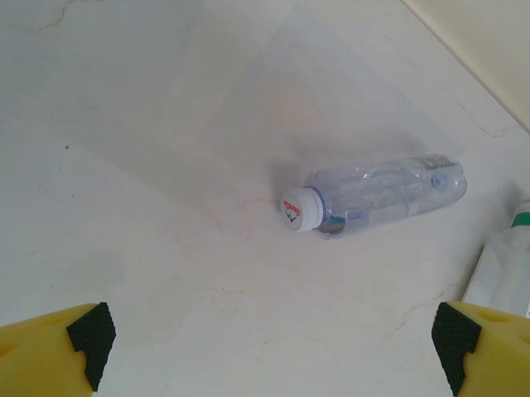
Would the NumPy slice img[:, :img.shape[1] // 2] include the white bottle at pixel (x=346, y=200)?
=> no
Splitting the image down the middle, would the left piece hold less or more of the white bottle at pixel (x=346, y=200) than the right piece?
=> less
